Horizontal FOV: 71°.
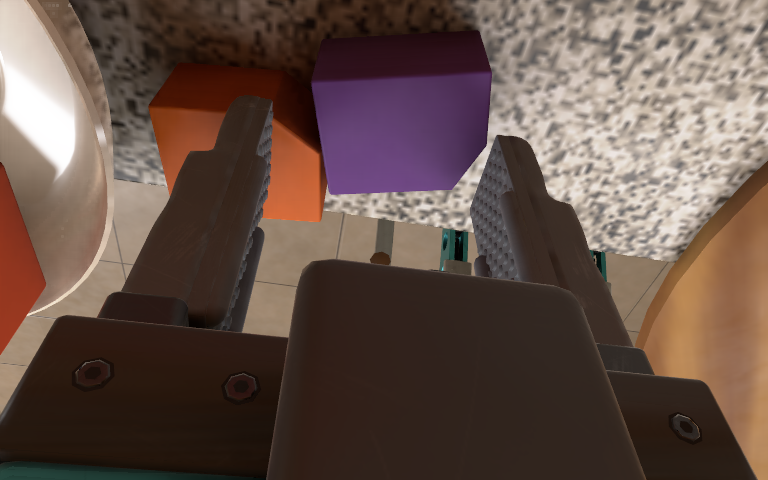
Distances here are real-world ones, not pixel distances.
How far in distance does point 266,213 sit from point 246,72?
0.151 ft

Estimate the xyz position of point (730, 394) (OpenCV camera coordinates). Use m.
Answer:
(0.176, 0.078, 0.272)

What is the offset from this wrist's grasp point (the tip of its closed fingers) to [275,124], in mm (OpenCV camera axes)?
(-30, -10, 1)

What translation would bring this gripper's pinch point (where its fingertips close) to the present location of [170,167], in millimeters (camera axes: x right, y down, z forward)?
(-66, 1, 12)

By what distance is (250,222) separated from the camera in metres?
0.109

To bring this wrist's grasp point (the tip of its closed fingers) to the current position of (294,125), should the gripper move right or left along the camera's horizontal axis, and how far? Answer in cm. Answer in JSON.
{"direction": "left", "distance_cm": 2.6}

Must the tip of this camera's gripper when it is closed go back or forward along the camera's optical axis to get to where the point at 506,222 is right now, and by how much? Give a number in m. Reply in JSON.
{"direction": "back", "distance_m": 0.031}

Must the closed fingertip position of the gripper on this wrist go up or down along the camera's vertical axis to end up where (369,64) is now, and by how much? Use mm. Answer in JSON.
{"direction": "up", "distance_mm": 26}

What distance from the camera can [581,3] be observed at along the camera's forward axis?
0.161 metres

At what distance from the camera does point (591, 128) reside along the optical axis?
0.622ft

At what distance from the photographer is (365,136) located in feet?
0.522

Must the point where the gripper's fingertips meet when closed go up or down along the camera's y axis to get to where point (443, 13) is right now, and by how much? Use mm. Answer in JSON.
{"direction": "up", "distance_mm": 45}

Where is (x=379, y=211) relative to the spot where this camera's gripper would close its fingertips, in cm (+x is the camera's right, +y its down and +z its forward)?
(0.0, 1.2, 6.1)

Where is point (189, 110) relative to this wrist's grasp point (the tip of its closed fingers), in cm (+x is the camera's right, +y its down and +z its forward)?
(-5.5, -1.4, -0.2)

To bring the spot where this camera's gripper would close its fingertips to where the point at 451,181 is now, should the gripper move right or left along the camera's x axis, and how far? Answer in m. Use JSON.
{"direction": "right", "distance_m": 0.023}

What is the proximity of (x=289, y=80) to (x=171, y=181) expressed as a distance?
50 mm

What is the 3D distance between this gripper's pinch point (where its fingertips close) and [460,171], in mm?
28

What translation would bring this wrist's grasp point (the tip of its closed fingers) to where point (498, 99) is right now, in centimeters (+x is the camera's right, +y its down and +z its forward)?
(4.1, -2.4, 2.6)

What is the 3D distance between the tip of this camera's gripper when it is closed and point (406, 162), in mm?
12

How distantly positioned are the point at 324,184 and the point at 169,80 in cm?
5.8
